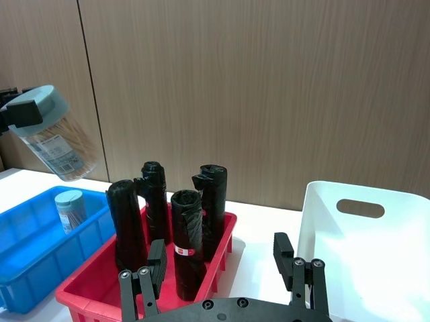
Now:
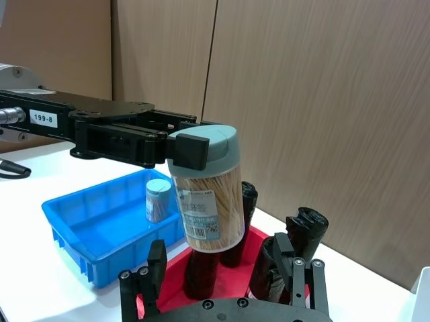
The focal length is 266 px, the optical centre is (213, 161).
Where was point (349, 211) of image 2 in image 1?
[250, 165]
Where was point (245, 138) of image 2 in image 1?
[146, 131]
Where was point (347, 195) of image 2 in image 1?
[245, 152]
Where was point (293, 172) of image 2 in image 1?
[197, 148]
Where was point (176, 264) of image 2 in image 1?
[101, 255]
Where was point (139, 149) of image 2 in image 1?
moved
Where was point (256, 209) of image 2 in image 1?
hidden
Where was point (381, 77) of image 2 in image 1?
[236, 46]
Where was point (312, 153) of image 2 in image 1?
[206, 126]
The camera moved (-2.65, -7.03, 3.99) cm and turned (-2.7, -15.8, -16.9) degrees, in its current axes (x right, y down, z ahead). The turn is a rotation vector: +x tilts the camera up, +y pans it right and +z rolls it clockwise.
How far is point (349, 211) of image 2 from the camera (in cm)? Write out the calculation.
Match in image 1: (250, 165)
Lens distortion: small
With the camera's turn undone = (250, 165) rotated by (2.7, 15.8, 16.9) degrees = (328, 175)
Shift in y = 175 - 211 = -36 px
Pixels from centre = 175 - 161 = 14 px
Depth = (focal length * move down - pixels from centre * move ahead) / shift = (266 * (-7.03) - 14 * 3.99) / (-36) = (-1869.98 - 55.86) / (-36) = -1925.84 / (-36) = 53.5 cm
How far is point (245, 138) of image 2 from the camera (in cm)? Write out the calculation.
Match in image 1: (146, 131)
Lens distortion: small
With the camera's turn undone = (146, 131) rotated by (2.7, 15.8, 16.9) degrees = (233, 112)
Shift in y = 112 - 138 = -26 px
Pixels from centre = 112 - 161 = -49 px
Depth = (focal length * move down - pixels from centre * move ahead) / shift = (266 * (-7.03) - (-49) * 3.99) / (-26) = (-1869.98 - (-195.51)) / (-26) = -1674.47 / (-26) = 64.4 cm
